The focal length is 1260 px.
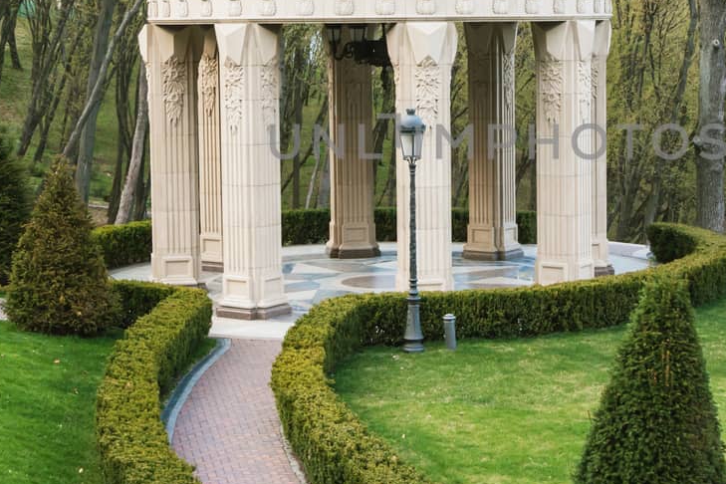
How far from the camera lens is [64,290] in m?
17.9

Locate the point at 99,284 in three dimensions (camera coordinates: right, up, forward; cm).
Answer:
(-368, -57, 1836)

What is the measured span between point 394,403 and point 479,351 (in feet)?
9.79

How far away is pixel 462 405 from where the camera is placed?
15590mm

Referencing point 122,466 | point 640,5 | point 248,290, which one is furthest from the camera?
point 640,5

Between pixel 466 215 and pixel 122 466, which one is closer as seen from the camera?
pixel 122 466

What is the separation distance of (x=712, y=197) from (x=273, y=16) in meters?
12.3

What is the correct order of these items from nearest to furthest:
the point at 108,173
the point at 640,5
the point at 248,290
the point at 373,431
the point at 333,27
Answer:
the point at 373,431 → the point at 248,290 → the point at 333,27 → the point at 640,5 → the point at 108,173

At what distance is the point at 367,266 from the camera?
24.3 metres

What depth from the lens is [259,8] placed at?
19228 millimetres

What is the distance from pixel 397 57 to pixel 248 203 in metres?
3.23

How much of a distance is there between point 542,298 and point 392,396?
4.23m

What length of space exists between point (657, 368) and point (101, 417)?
660cm

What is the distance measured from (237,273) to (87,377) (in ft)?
13.0

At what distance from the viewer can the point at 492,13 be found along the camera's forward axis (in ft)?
62.8

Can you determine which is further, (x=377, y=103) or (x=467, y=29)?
(x=377, y=103)

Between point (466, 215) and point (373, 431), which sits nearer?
point (373, 431)

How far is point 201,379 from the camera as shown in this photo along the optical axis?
16759 mm

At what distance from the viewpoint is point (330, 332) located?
16.9 meters

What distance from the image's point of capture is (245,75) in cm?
1951

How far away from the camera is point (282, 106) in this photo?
39.9m

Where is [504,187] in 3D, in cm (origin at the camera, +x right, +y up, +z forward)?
(281, 108, 2500)

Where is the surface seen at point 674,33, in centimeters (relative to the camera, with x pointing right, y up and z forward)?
(958, 640, 3781)
